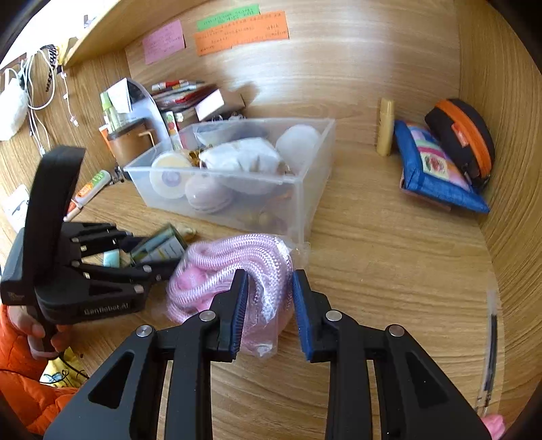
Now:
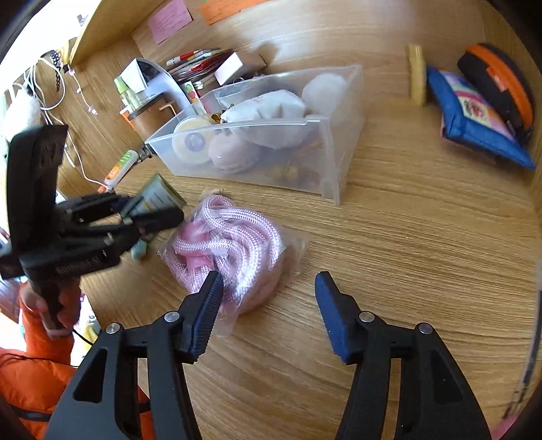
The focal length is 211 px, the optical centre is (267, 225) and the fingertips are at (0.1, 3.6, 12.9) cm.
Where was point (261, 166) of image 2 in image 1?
[234, 210]
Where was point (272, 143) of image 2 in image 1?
[246, 190]
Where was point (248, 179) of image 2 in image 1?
[220, 221]
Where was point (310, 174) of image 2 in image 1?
[279, 223]
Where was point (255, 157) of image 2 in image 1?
[228, 200]
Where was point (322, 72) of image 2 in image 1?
[298, 124]
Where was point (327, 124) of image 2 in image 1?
[301, 184]
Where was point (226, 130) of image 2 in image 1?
[204, 173]
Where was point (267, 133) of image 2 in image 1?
[243, 182]
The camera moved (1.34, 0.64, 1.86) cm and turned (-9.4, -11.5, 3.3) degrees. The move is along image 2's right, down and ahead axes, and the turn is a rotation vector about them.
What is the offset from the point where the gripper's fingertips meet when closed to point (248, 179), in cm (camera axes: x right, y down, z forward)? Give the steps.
Same point in image 1: (220, 221)
Lens distortion: small
With the camera's turn undone = (220, 221) rotated by (9.4, 11.5, -3.3) degrees = (262, 188)
Disparity in x = 262 − 248 = 14 px
Pixels from centre = 262 − 267 = -5 px
Depth = (focal length × move right − pixels from centre × move ahead) ÷ disparity = (211 × 1.34 − (-5) × 1.86) ÷ 14 = (282.74 − (-9.3)) ÷ 14 = 292.04 ÷ 14 = 20.9 cm
Right of the camera = (x − centre x) × depth ÷ focal length = (248 − 267) × 20.9 ÷ 211 = -1.9 cm
Down from the camera = (y − centre y) × depth ÷ focal length = (179 − 225) × 20.9 ÷ 211 = -4.6 cm
From the fingertips = (right, down, depth) − fingertips = (-1.9, -4.6, 20.9) − (0.1, 3.6, 12.9) = (-2.0, -8.2, 8.0) cm
Between the fingers? no
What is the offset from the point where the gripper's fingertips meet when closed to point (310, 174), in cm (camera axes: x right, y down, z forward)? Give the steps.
Same point in image 1: (279, 223)
Lens distortion: too large to triangulate
Depth by eye ≈ 15.8 cm
Right of the camera = (x − centre x) × depth ÷ focal length = (310 − 267) × 15.8 ÷ 211 = 3.2 cm
Down from the camera = (y − centre y) × depth ÷ focal length = (174 − 225) × 15.8 ÷ 211 = -3.8 cm
From the fingertips = (right, down, depth) − fingertips = (3.2, -3.8, 15.8) − (0.1, 3.6, 12.9) = (3.1, -7.4, 2.9) cm
Between the fingers? no
